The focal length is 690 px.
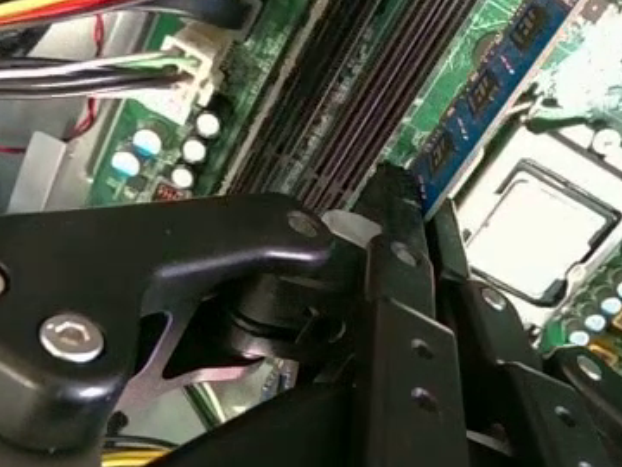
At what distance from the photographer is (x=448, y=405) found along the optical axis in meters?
0.09

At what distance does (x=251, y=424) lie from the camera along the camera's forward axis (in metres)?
0.08

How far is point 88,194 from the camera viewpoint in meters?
0.21

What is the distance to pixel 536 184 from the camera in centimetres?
18.6

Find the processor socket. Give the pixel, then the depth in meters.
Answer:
(538, 222), 0.191 meters

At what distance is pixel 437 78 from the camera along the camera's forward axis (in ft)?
0.59

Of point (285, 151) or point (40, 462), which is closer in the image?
point (40, 462)

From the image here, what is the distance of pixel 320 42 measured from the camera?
6.84 inches

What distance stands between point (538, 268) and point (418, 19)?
0.08 m

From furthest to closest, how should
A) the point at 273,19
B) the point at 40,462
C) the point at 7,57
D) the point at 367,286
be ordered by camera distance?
the point at 273,19 → the point at 7,57 → the point at 367,286 → the point at 40,462

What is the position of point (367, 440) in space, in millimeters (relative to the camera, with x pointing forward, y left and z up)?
(75, -6, -23)

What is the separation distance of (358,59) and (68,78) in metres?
0.07

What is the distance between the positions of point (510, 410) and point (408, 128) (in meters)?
0.11

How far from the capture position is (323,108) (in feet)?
0.60

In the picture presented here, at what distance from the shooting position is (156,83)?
157mm

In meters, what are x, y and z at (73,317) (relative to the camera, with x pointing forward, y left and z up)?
(0.078, 0.026, -0.009)

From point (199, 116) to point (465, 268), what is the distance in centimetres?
8.3

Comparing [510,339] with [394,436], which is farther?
[510,339]
